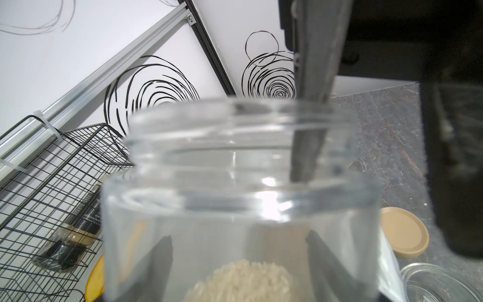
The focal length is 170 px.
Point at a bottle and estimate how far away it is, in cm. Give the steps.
Pixel: (57, 257)
Endpoints: (67, 217), (94, 239)
Apparent size = √((94 − 67)² + (239 − 217)²) = 35 px
Actual size ≈ 4.0 cm
Distance from the camera = focal length × actual size / apparent size = 170 × 4.0 / 35 = 19.4 cm
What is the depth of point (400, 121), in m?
0.45
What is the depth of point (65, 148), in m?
0.29
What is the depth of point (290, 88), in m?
0.69
